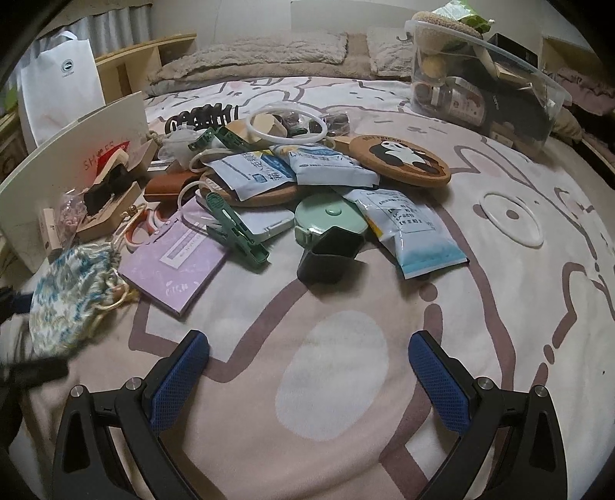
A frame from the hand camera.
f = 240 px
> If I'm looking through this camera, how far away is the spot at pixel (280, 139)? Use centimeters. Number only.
18.3
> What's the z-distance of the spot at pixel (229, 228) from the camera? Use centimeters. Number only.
13.0
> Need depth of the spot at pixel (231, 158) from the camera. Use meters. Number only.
0.172
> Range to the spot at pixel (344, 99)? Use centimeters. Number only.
39.1
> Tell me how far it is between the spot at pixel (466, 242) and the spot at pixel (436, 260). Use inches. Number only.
1.9
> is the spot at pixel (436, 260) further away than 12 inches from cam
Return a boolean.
False
